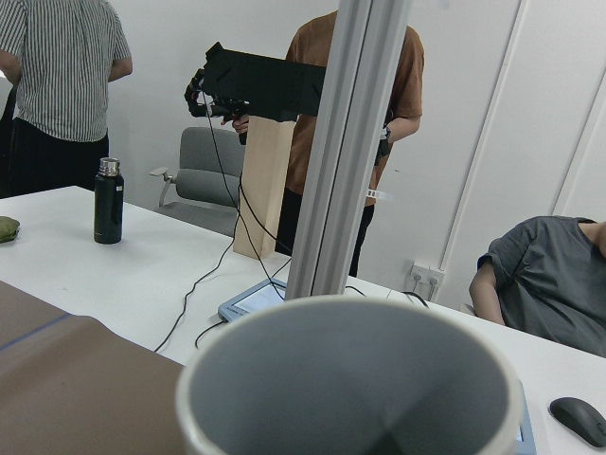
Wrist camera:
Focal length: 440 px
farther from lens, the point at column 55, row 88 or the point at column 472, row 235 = point at column 472, row 235
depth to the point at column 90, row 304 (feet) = 3.0
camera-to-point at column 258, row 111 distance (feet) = 3.7
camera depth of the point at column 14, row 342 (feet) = 2.0
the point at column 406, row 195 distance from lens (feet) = 7.7
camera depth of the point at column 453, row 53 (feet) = 6.8
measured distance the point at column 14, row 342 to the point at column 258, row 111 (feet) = 2.5
